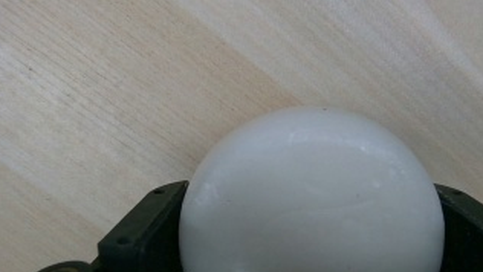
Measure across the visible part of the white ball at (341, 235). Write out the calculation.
Real span: about 6.2 cm
Edges: (181, 235), (442, 235)
Apparent span = 442 - 181 = 261 px
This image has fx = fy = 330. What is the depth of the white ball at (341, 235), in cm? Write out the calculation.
Depth = focal length * real span / apparent span = 330 * 6.2 / 261 = 7.8 cm
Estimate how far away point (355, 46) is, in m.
0.11
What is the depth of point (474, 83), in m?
0.12
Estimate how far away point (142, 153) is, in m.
0.12
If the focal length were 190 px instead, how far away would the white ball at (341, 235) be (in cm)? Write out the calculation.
Depth = focal length * real span / apparent span = 190 * 6.2 / 261 = 4.5 cm
